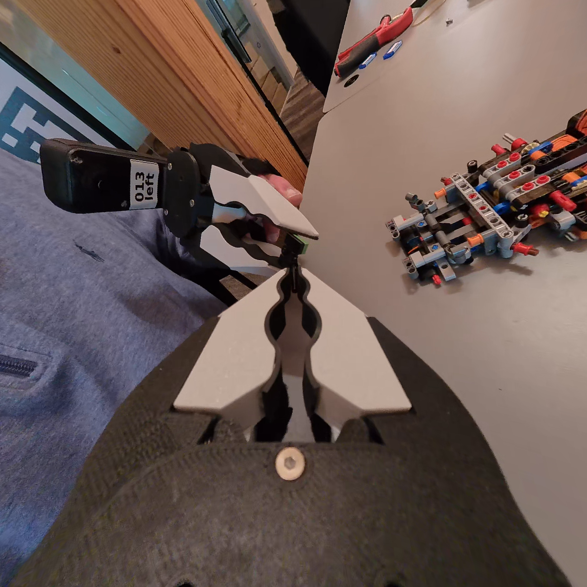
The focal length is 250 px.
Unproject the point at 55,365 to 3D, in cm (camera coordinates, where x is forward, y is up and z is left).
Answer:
(18.5, -5.4, 17.8)

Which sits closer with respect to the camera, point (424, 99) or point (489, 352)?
point (489, 352)

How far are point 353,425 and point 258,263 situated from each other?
0.140 meters

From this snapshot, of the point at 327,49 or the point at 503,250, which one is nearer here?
the point at 503,250

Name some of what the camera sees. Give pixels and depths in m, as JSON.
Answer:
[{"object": "half-built lego model", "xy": [495, 216], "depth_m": 0.182}, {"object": "thin black stick", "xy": [293, 279], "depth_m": 0.133}, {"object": "grey table", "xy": [444, 365], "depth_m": 0.181}]

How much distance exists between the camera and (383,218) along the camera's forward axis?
284 mm

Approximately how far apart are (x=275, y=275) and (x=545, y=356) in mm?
173

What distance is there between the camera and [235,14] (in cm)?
317.7

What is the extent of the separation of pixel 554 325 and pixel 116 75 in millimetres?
696

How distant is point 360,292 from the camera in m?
0.255

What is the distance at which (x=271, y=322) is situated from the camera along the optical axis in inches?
3.78

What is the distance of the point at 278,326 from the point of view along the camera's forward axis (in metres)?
0.106

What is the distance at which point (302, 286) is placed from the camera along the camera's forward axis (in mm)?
121

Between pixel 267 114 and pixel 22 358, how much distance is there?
0.646 metres

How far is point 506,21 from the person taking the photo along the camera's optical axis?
0.321m

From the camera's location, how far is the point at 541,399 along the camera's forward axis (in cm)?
14.4

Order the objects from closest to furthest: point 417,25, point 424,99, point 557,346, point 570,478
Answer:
point 570,478 → point 557,346 → point 424,99 → point 417,25

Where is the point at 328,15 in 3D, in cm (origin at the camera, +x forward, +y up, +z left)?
(75.9, 85.6, -10.8)
